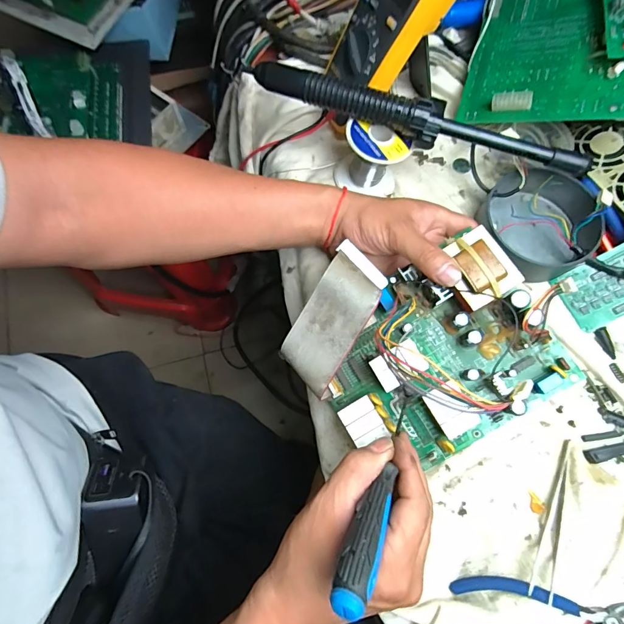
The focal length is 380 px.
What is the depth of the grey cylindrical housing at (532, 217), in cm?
38.0
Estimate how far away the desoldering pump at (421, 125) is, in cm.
33.9
